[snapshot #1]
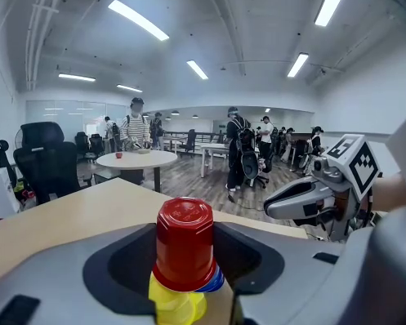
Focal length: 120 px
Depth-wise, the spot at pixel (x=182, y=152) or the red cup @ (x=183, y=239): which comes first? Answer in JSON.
{"estimate": "red cup @ (x=183, y=239)"}
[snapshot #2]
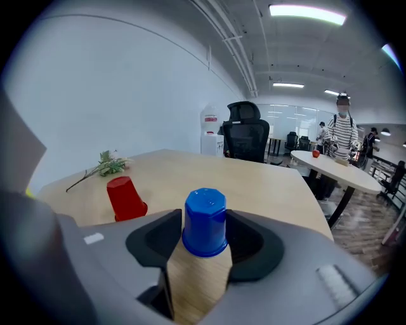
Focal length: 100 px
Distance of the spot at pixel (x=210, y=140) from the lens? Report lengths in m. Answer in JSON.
{"estimate_m": 1.46}
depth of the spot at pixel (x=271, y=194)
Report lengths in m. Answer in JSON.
{"estimate_m": 0.22}
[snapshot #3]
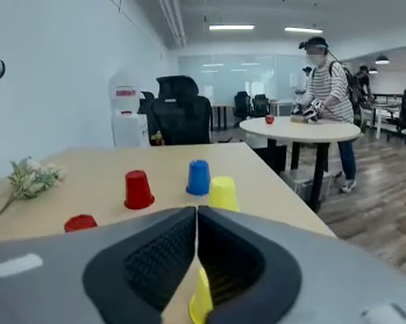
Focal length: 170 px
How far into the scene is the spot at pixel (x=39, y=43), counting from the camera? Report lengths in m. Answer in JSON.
{"estimate_m": 0.61}
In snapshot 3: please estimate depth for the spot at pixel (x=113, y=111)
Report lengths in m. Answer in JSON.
{"estimate_m": 1.61}
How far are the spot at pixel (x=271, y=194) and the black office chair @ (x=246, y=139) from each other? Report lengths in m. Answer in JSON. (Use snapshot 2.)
{"estimate_m": 0.68}
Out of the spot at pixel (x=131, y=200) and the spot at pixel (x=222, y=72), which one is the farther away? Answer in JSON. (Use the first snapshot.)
{"estimate": "spot at pixel (x=222, y=72)"}
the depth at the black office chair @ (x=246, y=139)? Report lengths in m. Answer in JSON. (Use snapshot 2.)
{"estimate_m": 0.79}
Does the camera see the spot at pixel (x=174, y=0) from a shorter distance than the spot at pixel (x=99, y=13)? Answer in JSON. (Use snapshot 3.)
{"estimate": false}
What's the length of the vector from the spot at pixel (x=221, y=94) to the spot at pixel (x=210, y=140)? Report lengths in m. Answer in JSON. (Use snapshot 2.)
{"estimate_m": 1.37}
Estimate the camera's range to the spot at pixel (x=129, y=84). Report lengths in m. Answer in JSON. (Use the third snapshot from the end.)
{"estimate_m": 4.41}
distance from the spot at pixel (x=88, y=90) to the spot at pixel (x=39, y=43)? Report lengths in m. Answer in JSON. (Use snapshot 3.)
{"estimate_m": 0.57}
